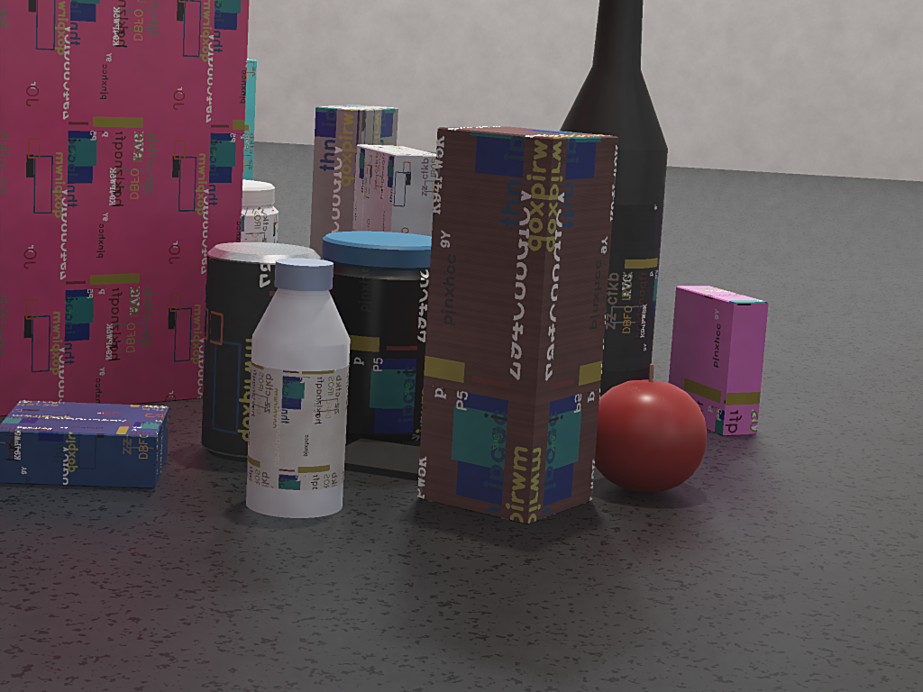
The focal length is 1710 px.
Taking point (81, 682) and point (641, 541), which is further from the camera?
point (641, 541)

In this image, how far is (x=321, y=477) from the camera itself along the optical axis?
887mm

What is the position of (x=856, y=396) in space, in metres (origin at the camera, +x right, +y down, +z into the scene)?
(0.301, 0.038, 1.304)

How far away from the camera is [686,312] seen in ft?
3.85

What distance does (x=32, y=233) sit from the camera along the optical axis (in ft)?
3.49

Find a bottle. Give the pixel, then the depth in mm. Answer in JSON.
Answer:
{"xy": [298, 396], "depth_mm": 874}

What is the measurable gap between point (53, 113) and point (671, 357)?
1.467 feet

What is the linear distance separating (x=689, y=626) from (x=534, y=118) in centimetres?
321.6

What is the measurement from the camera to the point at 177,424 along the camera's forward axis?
1.08 m

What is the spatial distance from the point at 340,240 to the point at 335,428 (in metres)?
0.20

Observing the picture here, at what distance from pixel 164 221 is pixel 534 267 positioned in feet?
1.10

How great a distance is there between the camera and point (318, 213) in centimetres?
130.8

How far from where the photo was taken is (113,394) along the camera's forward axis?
1.12m

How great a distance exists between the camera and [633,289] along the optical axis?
112.2 centimetres

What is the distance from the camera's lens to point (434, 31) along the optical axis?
12.718 ft

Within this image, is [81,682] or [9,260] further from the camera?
[9,260]

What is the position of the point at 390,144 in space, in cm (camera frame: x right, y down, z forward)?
(-5.6, -16.0, 135.8)
